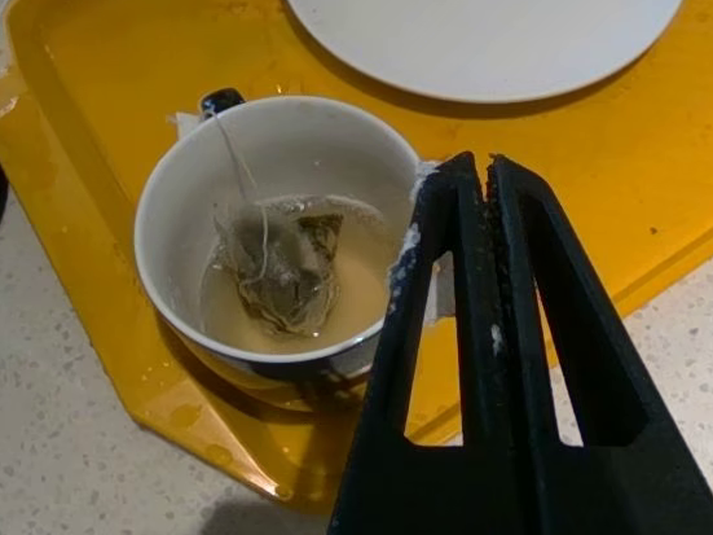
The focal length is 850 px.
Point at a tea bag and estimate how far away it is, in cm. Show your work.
Pixel: (280, 244)
Edge pixels: (271, 328), (280, 207)
Span in pixels = √((280 - 271)² + (328 - 207)²) = 121 px
Actual span ≈ 4.4 cm
Distance from the camera = focal length · actual span / span in pixels = 850 · 4.4 / 121 = 30.9 cm
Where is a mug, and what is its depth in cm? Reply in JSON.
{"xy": [315, 144], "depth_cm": 28.6}
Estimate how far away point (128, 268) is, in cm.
32.2
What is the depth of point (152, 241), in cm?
25.8
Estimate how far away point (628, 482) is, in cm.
8.4
